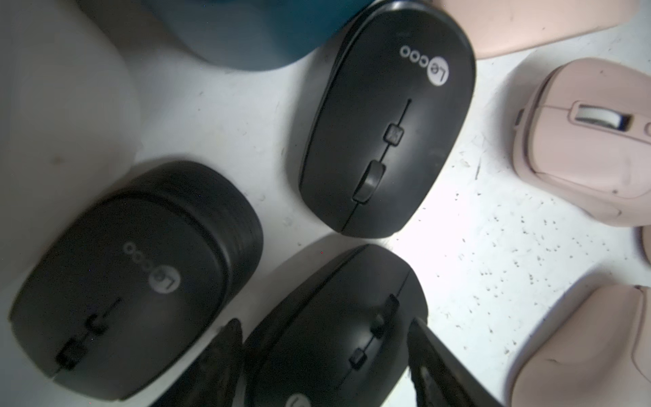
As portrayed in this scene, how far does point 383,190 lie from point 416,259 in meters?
0.051

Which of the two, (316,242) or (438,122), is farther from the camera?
(316,242)

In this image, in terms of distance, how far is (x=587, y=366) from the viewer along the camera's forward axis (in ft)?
0.390

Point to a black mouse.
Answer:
(338, 303)

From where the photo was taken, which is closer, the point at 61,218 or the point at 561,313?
the point at 61,218

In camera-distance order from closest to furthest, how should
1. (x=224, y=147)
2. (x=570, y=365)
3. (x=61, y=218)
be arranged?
(x=61, y=218)
(x=224, y=147)
(x=570, y=365)

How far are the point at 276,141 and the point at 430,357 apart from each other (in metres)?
0.099

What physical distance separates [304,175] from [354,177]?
0.066 ft

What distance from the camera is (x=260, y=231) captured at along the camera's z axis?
0.319 ft

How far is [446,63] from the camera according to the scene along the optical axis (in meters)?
0.085

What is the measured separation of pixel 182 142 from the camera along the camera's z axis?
100 millimetres

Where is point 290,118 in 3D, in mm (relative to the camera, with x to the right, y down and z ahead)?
(-16, -35, 107)

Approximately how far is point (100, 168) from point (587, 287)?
0.253m

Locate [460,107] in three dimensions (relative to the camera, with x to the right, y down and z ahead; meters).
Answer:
(0.054, -0.034, 0.090)

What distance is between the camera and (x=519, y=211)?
130 mm

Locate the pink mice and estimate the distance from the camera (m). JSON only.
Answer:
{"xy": [580, 141], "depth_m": 0.102}

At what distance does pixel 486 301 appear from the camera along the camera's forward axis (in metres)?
0.131

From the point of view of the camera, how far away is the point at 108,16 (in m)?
0.091

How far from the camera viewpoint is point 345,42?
3.54 inches
